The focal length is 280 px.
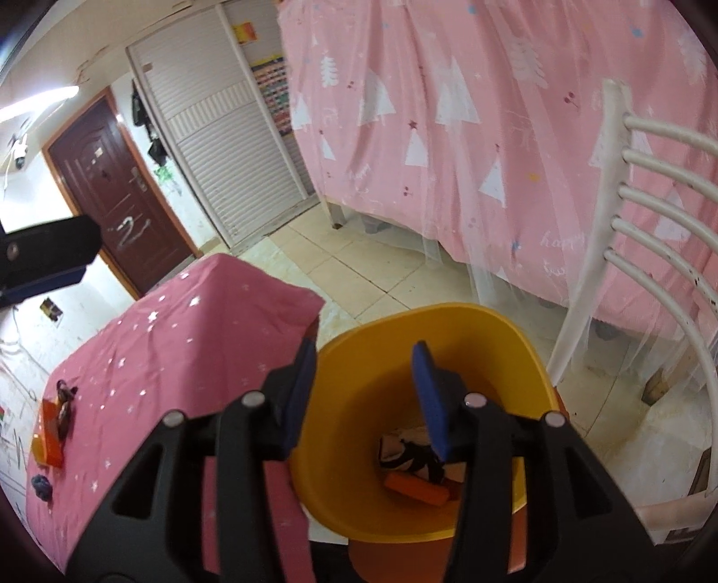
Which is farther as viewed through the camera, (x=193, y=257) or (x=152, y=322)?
(x=193, y=257)

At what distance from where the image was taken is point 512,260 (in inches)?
28.78

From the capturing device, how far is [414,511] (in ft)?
0.88

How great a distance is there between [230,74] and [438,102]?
5.468ft

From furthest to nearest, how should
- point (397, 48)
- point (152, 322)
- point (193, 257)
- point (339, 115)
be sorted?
point (193, 257) > point (339, 115) > point (397, 48) > point (152, 322)

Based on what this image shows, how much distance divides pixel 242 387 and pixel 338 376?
0.13 m

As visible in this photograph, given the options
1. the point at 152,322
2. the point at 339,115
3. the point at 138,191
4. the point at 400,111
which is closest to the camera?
the point at 152,322

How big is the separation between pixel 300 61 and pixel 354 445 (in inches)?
62.18

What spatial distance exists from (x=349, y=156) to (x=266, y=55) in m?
1.40

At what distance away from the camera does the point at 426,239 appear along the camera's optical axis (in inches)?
41.66

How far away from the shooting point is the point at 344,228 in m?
1.81

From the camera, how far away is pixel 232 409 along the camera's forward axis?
6.7 cm

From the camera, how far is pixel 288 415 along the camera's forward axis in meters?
0.07

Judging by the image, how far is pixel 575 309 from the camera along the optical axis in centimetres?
27.0

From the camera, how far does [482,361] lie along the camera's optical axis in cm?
29.3

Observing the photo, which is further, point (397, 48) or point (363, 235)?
point (363, 235)

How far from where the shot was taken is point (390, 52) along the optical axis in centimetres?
71.7

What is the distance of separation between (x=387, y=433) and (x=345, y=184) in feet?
3.97

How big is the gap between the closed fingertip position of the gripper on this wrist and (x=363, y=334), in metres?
0.15

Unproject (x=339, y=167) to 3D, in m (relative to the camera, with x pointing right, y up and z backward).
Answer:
(-0.125, 0.578, -1.306)

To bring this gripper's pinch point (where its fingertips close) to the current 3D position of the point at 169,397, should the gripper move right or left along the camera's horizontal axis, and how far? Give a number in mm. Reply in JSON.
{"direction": "left", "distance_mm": 134}

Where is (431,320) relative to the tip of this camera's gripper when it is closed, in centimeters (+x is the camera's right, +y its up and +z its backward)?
(6.9, -0.3, -15.0)

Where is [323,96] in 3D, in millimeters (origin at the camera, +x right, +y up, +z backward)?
(-197, 896, -1097)

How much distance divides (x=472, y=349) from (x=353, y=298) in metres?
1.03

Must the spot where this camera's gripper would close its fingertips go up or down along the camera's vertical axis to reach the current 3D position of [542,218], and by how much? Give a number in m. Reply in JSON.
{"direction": "up", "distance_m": 0.213}

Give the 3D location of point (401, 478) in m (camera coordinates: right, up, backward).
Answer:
(0.051, -0.268, -0.307)

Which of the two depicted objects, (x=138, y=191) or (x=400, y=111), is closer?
(x=400, y=111)
